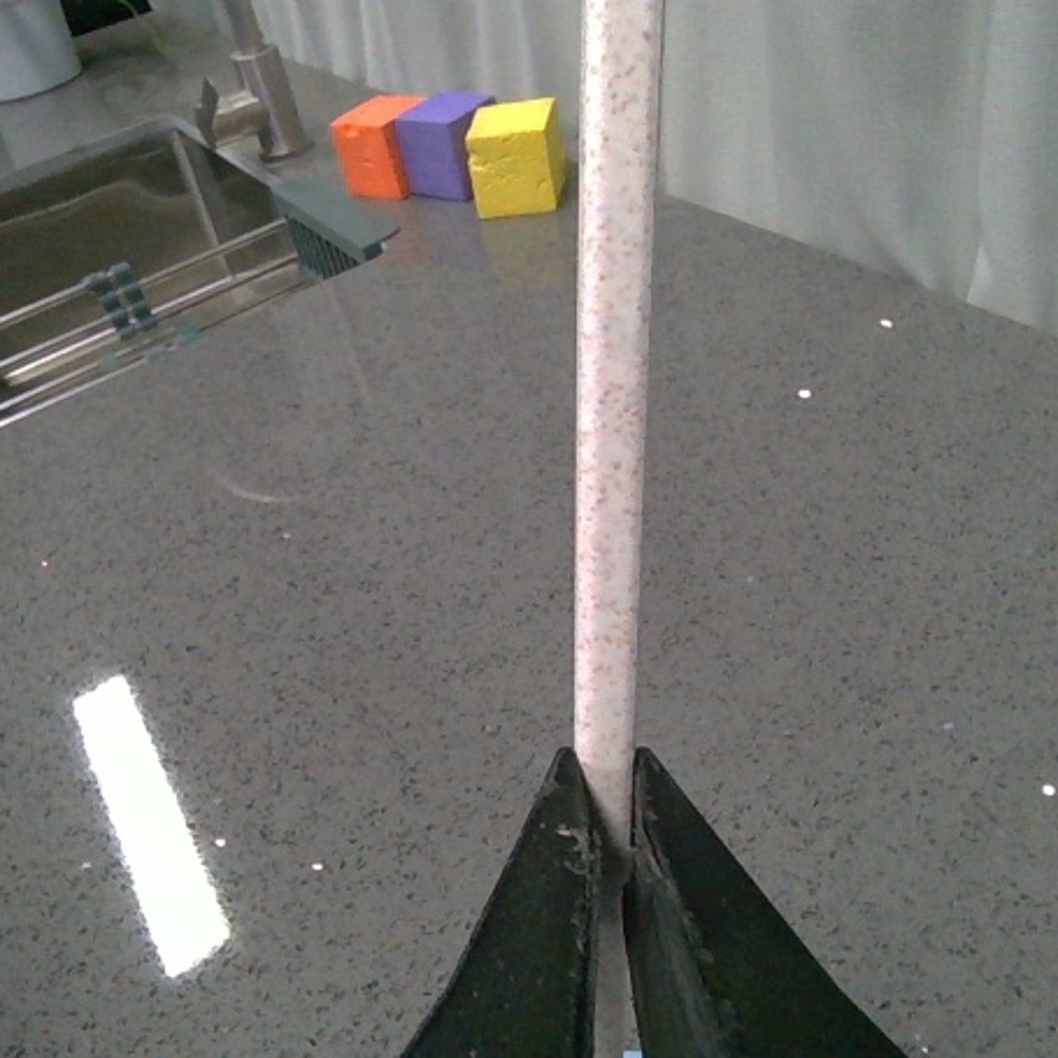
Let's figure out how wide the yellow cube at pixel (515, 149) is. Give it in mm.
About 68 millimetres
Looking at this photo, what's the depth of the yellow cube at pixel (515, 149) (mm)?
About 669 millimetres
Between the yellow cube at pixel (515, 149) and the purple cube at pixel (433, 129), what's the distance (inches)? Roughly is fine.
About 3 inches
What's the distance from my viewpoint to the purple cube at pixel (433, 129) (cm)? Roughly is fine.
About 71 centimetres
